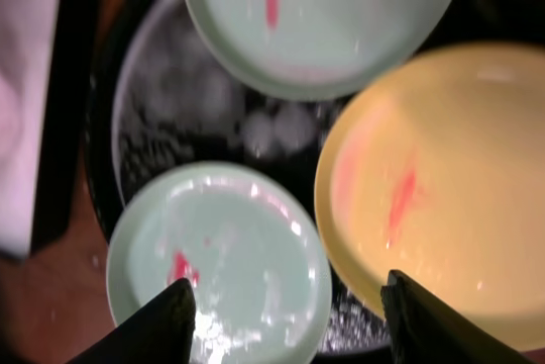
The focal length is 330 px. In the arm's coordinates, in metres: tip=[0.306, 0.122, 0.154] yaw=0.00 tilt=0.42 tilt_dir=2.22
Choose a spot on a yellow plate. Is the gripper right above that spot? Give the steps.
Yellow plate: pixel (461, 188)
Going straight down, the gripper lands at: (336, 207)
Error right in the image ≈ 0.084 m
Error up in the image ≈ 0.017 m
Image right, in the arm's axes = (cos(yaw), sin(yaw)) = (cos(0.00), sin(0.00)) = (1.000, 0.000)
Image up, in the arm's axes = (-sin(yaw), cos(yaw)) = (0.000, 1.000)
Move = error right × image right + error up × image up = 0.084 × (1.000, 0.000) + 0.017 × (0.000, 1.000) = (0.084, 0.017) m
New position = tip + move = (0.306, 0.122) + (0.084, 0.017) = (0.390, 0.139) m
Distance to move = √(0.084² + 0.017²) = 0.086 m
Lined up (within 0.02 m)? 0.086 ≥ 0.02, so no
